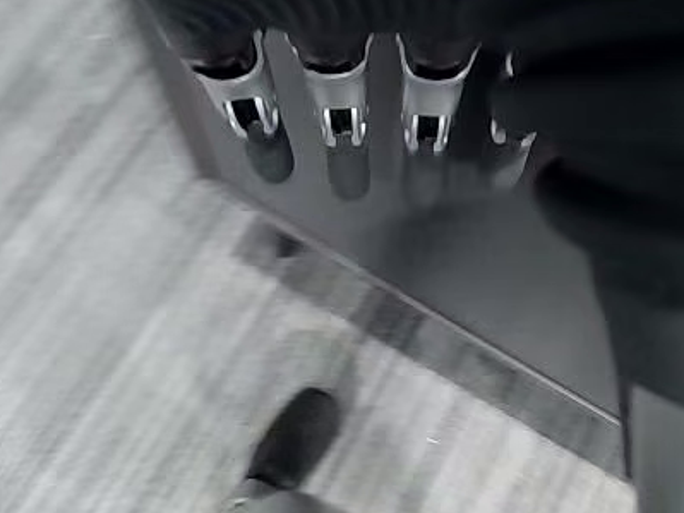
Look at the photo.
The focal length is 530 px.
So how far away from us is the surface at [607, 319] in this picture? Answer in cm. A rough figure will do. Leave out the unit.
8
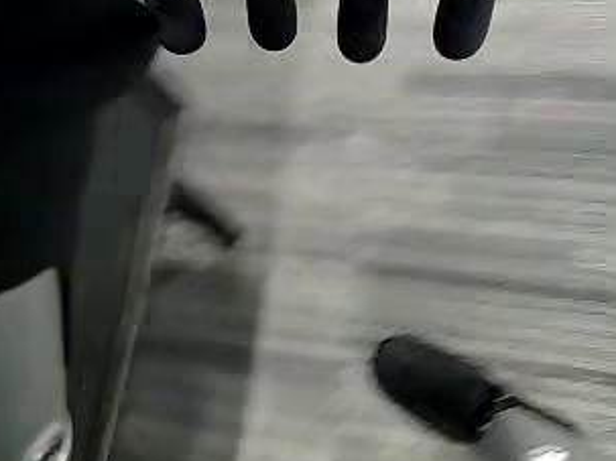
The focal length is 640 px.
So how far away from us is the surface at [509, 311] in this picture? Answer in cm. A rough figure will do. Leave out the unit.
61
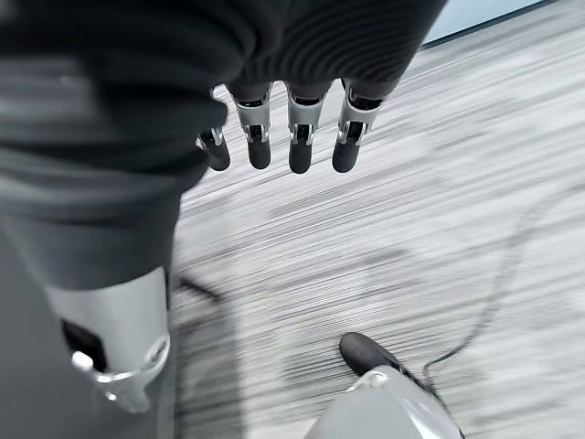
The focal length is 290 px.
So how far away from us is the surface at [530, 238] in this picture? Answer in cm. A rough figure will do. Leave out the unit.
59
